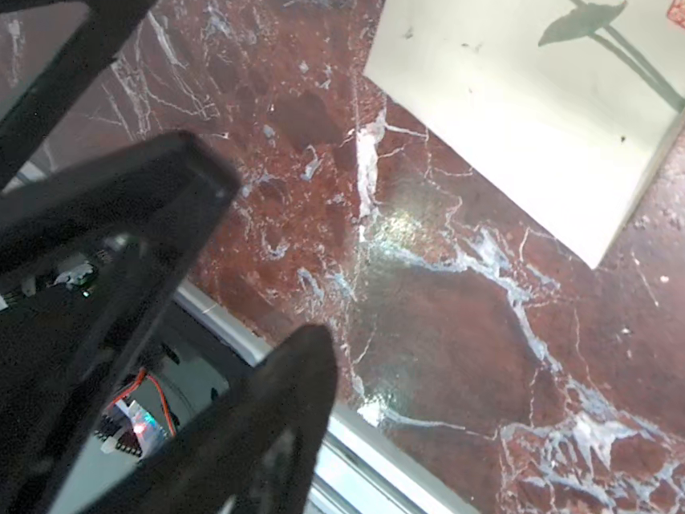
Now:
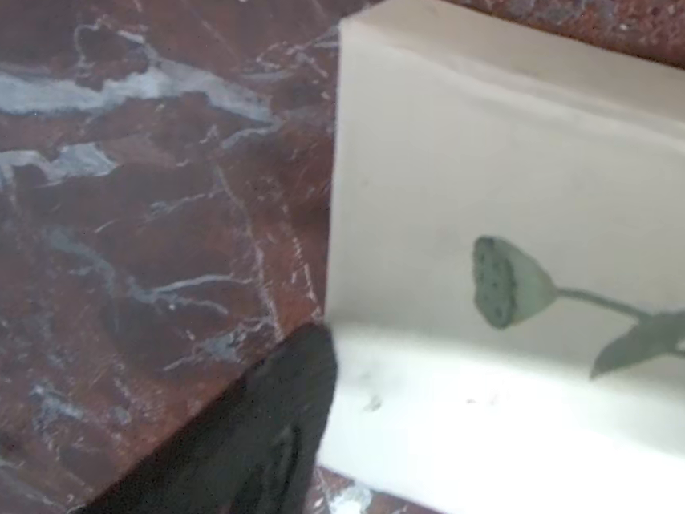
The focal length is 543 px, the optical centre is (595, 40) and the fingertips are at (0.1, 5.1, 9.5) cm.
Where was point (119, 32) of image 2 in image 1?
out of view
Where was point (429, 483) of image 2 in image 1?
[425, 103]
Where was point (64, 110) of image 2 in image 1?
out of view
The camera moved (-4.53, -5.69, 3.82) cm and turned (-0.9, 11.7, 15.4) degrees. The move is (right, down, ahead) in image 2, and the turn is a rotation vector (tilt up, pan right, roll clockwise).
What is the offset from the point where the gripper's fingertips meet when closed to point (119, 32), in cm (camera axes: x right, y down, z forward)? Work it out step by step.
Match in image 1: out of view, so can't triangulate
Depth ≈ 11.2 cm
Right of the camera = (x - centre x) * depth / focal length = (119 - 595) * 11.2 / 543 = -9.8 cm
Down from the camera = (y - centre y) * depth / focal length = (32 - 40) * 11.2 / 543 = -0.2 cm
Offset = (right, down, depth) - fingertips = (-9.8, -0.2, 11.2) - (0.1, 5.1, 9.5) = (-9.9, -5.3, 1.7) cm
Between the fingers? no
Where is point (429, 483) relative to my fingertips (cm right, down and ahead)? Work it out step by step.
Match in image 1: (425, 103)
Lens distortion: small
Corrected for the turn = (425, 103) rotated by (0.9, -11.7, -15.4) degrees = (320, 162)
Parallax in y = 162 - 483 = -321 px
Pixels from centre = 162 - 40 = 122 px
Depth = (focal length * move down - pixels from centre * move ahead) / parallax = (543 * (-5.69) - 122 * 3.82) / (-321) = (-3089.67 - 466.04) / (-321) = -3555.71 / (-321) = 11.1 cm
Right of the camera ≈ -3.4 cm
Down from the camera ≈ 8.5 cm
Offset = (right, down, depth) - fingertips = (-3.4, 8.5, 11.1) - (0.1, 5.1, 9.5) = (-3.5, 3.4, 1.6) cm
Between the fingers? no
